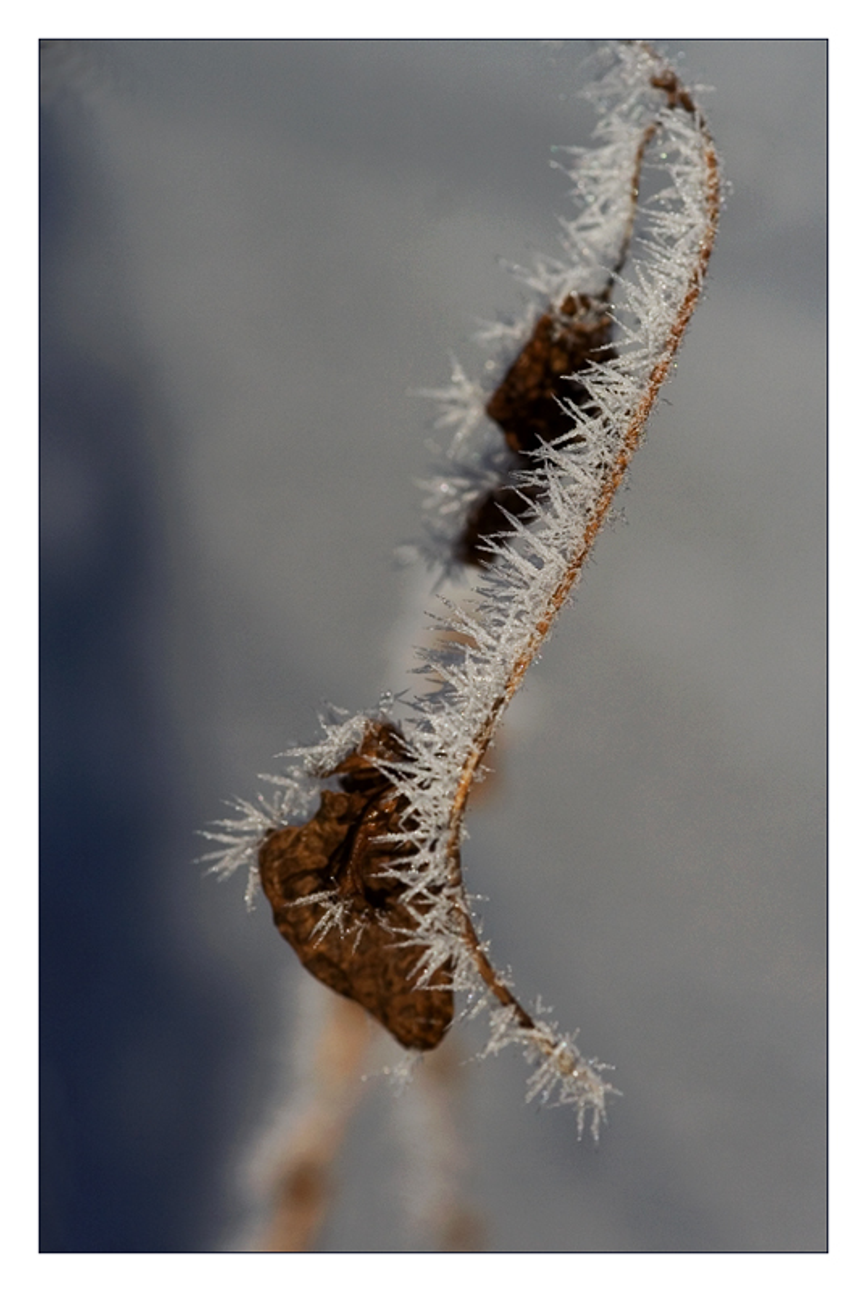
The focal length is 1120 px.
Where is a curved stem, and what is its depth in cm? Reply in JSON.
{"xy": [591, 532], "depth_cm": 6.8}
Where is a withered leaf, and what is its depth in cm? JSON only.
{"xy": [362, 893], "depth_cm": 7.9}
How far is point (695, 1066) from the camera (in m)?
0.106
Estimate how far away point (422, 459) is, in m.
0.107
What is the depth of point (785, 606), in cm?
10.7
